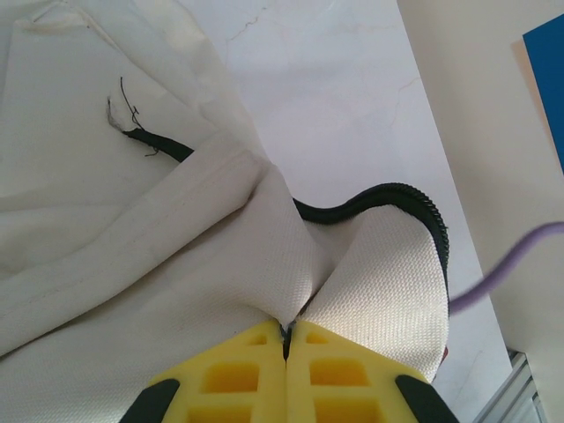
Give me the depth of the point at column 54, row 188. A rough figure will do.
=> About 10 in
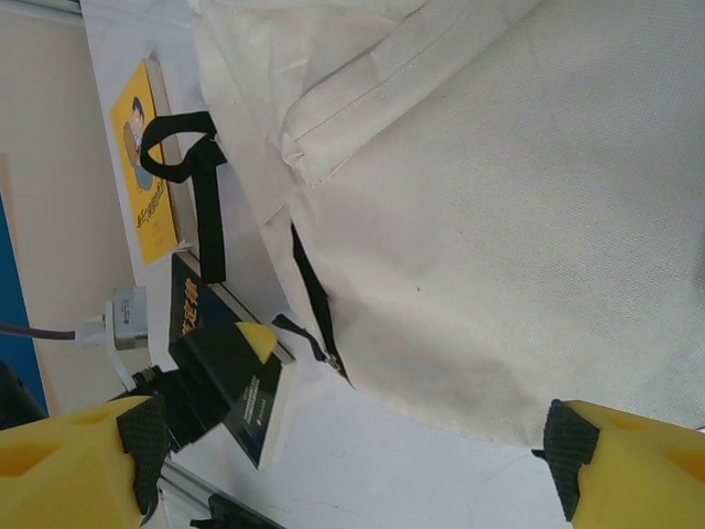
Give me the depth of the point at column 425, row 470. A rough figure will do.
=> About 12 in
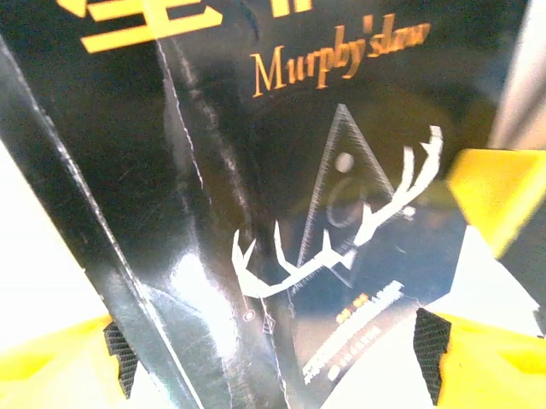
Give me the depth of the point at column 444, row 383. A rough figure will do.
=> About 3 in
